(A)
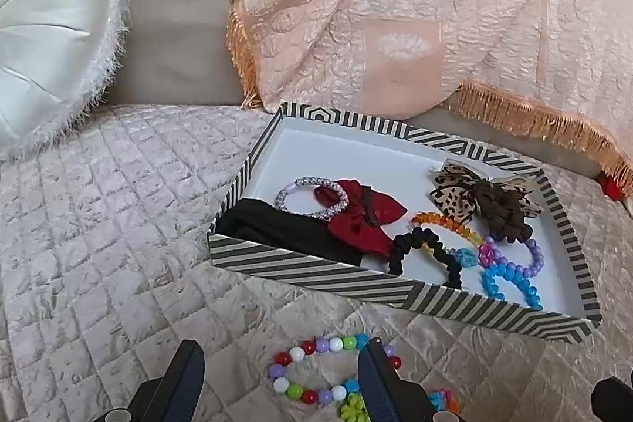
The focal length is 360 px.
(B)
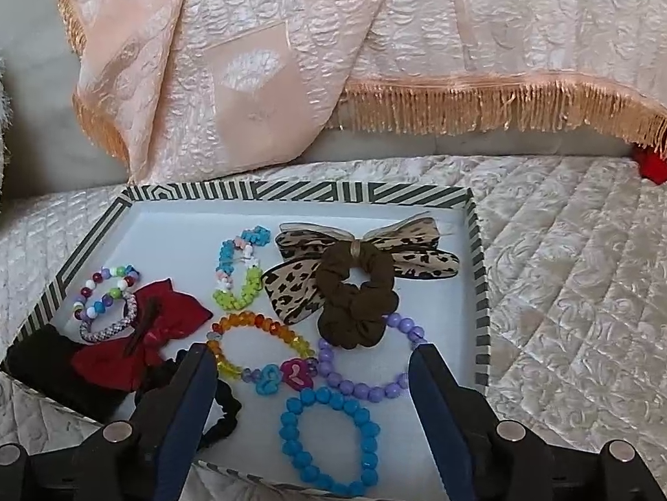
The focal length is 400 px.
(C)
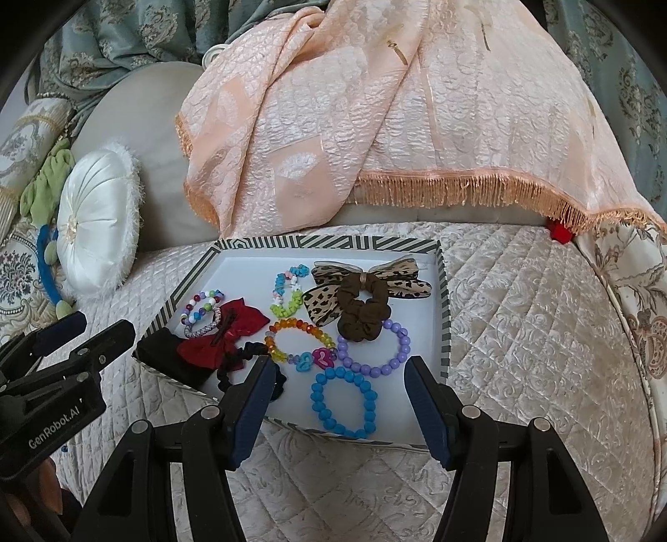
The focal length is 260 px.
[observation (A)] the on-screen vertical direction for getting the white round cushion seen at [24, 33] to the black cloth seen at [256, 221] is down
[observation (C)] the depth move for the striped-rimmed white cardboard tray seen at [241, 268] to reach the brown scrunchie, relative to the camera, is closer
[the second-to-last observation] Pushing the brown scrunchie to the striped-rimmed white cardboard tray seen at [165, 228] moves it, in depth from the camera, farther
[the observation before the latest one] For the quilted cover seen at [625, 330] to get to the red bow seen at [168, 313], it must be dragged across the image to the left.
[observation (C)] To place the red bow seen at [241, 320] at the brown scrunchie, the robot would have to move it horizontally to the right in the image.
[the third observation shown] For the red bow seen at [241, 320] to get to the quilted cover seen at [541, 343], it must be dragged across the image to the right.
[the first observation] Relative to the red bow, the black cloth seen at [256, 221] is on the left in the image.
